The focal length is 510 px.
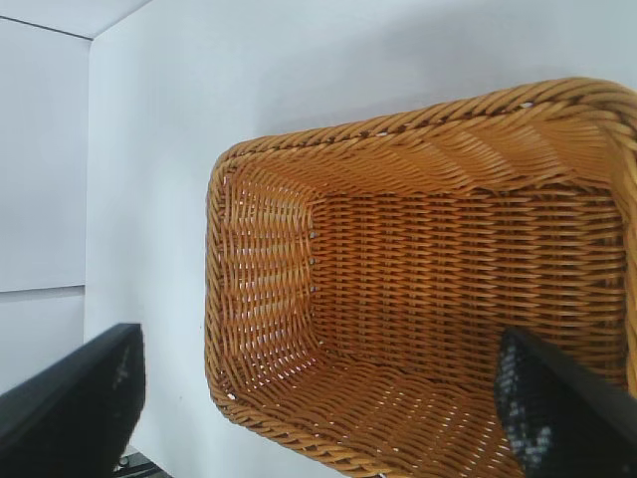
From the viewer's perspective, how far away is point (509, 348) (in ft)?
0.379

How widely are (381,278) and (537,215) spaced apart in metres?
0.113

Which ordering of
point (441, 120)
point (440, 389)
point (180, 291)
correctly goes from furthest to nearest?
point (180, 291) > point (440, 389) > point (441, 120)

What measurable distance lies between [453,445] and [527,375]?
0.568ft

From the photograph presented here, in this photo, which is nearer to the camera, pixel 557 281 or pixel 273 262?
pixel 557 281

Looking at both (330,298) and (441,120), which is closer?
(441,120)

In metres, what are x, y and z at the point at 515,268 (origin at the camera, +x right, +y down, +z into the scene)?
(0.109, 0.023, 0.290)

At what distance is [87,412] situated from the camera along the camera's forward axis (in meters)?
0.094

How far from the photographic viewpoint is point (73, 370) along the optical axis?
0.093m

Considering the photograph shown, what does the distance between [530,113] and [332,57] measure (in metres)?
0.221

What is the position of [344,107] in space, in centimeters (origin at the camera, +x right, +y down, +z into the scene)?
(1.7, -9.0, 38.1)

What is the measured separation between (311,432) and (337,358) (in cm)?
8.7

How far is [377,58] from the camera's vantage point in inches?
14.37

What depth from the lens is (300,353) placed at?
386 millimetres

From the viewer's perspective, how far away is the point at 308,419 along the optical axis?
0.305 m

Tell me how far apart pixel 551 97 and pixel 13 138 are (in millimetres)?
713

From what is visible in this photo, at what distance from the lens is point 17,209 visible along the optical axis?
70.8cm

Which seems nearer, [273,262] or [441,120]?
[441,120]

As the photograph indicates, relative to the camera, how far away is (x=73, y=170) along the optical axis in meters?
0.744

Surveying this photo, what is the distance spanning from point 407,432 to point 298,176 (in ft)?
0.587

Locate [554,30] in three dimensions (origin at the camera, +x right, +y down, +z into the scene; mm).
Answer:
(129, -109, 286)

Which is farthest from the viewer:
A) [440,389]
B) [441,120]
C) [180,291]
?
[180,291]

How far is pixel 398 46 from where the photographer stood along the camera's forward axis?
35.4 centimetres
